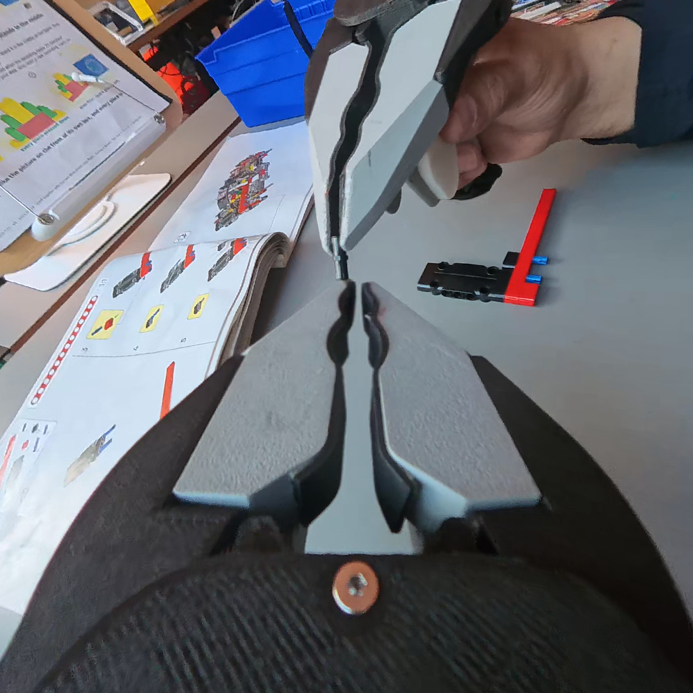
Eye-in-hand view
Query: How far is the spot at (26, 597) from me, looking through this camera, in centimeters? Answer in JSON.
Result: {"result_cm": 23.0}
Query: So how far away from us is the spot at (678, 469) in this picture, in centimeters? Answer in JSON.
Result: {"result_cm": 15.2}
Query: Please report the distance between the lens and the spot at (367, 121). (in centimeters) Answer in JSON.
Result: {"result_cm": 13.2}
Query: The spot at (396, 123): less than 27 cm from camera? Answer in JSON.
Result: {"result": true}
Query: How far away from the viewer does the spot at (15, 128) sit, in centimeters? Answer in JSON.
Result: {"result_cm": 38.7}
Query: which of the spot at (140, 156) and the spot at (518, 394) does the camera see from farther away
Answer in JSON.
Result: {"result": "spot at (140, 156)"}
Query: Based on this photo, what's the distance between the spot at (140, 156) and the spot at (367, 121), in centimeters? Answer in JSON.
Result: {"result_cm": 43.8}
